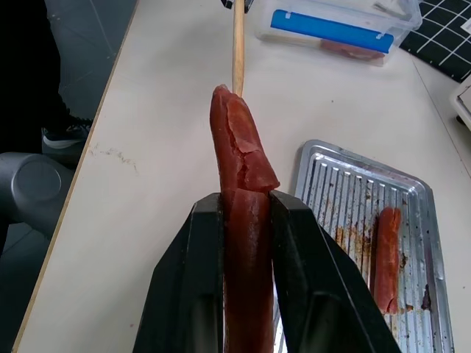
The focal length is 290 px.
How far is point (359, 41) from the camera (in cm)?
35.1
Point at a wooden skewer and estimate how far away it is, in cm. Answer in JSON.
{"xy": [241, 59], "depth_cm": 13.3}
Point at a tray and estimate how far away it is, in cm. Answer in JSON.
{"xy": [346, 187], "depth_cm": 28.6}
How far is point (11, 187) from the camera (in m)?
0.349
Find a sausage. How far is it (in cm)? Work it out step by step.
Position in the image: (386, 277)
Opposite edges: (384, 313), (389, 207)
Span in the image = √((389 − 384)² + (313 − 207)²) = 106 px
Physical span ≈ 9.3 cm
Depth = focal length × physical span ÷ span in the image = 290 × 9.3 ÷ 106 = 25.4 cm
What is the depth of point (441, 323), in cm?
23.0
